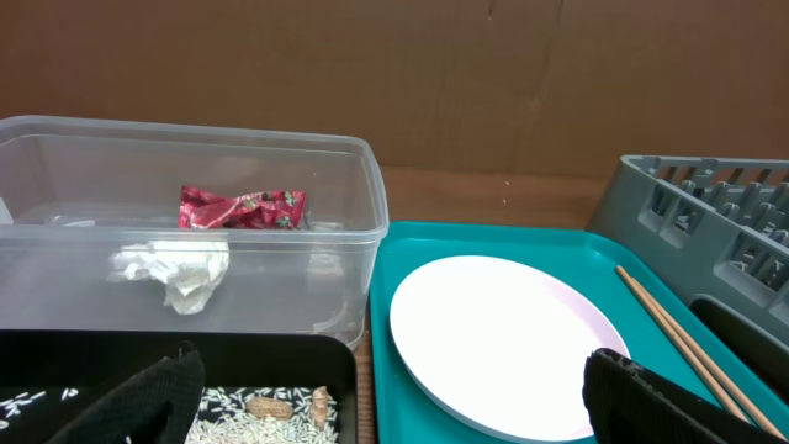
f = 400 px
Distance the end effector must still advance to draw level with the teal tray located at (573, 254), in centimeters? About 33.0 centimetres.
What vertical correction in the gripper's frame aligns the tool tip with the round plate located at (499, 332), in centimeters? The gripper should go 15.5 centimetres down.
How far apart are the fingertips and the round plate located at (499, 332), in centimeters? Around 25.8 centimetres, I'd say.
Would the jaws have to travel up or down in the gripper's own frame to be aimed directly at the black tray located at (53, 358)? You'd move down.
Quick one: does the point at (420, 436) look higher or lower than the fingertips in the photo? In the photo, the point at (420, 436) appears lower than the fingertips.
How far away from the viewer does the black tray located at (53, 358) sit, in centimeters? 23.9 centimetres.
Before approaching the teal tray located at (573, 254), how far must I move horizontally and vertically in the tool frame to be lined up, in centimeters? Shift 20.7 centimetres to the right and 16.4 centimetres down.
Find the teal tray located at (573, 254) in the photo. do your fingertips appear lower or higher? The fingertips are lower in the photo.
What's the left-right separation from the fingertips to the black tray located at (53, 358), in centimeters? Estimate: 20.5 centimetres to the left.
